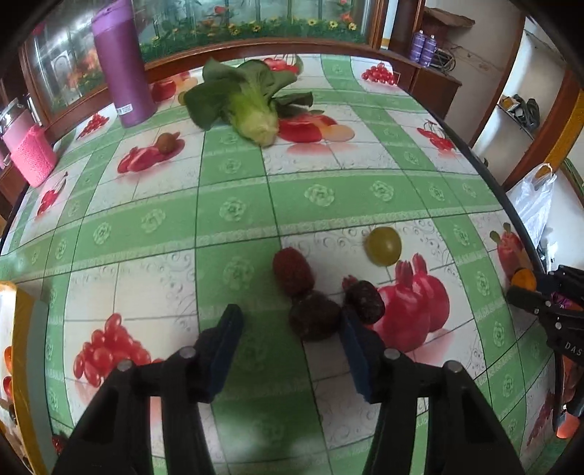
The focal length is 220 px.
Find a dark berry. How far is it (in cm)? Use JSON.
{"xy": [314, 316], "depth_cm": 10.9}
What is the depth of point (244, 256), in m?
0.143
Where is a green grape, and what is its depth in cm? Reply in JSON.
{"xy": [383, 245], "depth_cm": 13.1}
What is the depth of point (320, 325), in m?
0.108
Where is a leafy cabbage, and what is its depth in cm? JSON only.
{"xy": [244, 99], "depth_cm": 17.6}
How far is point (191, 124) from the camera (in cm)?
22.5
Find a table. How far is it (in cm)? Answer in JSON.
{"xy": [234, 212], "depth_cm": 15.9}
